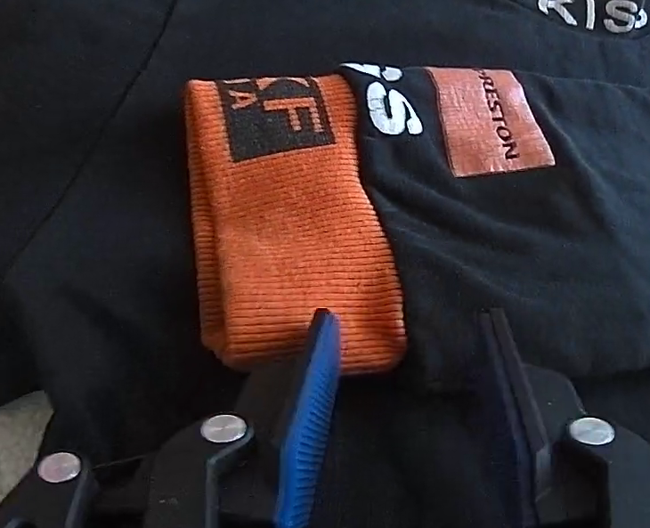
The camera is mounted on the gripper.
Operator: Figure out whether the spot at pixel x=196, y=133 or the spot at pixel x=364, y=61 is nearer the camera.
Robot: The spot at pixel x=196, y=133.
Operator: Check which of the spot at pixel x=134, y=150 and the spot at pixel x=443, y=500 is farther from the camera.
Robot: The spot at pixel x=134, y=150.
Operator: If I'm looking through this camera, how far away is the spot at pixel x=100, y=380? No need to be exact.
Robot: 0.12 m.
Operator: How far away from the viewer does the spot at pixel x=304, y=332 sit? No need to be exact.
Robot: 0.13 m.
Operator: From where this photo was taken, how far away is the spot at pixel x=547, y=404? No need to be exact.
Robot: 0.08 m.
